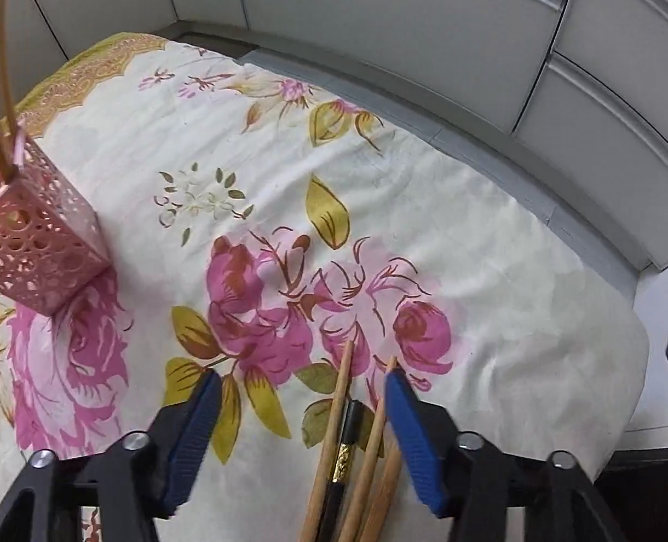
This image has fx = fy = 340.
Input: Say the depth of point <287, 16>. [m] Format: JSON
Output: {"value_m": 0.648}
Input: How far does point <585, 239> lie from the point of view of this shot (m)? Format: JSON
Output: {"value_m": 0.568}
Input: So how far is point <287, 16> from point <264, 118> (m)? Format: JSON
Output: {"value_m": 0.652}
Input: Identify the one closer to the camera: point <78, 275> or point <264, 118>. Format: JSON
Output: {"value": "point <78, 275>"}
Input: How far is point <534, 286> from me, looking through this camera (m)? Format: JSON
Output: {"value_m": 0.178}
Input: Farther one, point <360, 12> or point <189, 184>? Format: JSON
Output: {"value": "point <360, 12>"}
